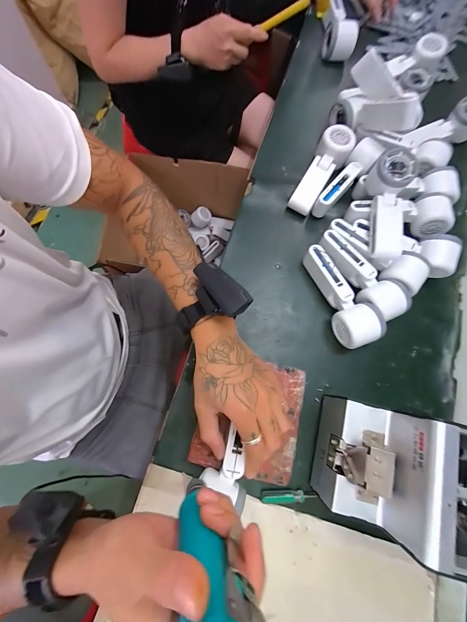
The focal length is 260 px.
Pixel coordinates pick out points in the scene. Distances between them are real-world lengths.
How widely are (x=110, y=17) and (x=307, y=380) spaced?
2.440 ft

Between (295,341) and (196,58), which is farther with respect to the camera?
(196,58)

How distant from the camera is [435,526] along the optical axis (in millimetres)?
230

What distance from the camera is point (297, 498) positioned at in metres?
0.35

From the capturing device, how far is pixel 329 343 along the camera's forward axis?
41.1 centimetres

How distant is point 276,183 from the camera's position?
0.48 metres

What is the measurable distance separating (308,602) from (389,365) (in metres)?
0.33

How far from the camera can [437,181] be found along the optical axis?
0.45 meters

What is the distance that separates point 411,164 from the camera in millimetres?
390

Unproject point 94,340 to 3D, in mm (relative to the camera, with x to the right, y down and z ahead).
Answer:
(-195, 41, 366)

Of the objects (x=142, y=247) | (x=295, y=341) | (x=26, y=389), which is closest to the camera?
(x=26, y=389)

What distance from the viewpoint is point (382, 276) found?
0.41 meters

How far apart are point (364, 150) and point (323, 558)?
0.62 meters

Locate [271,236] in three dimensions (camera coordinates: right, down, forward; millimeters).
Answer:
(67, -130, 456)

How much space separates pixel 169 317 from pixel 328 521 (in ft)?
1.40

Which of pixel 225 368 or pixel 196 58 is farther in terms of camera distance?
pixel 196 58

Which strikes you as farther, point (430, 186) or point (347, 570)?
point (430, 186)

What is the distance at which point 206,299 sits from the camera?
29.5cm

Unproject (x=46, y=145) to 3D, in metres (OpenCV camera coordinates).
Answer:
(-0.163, -0.145, 0.228)

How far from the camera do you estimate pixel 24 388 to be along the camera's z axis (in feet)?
0.87

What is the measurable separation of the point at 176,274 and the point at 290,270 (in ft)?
0.69

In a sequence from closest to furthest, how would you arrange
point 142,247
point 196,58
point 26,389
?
1. point 26,389
2. point 142,247
3. point 196,58

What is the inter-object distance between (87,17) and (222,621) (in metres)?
0.86
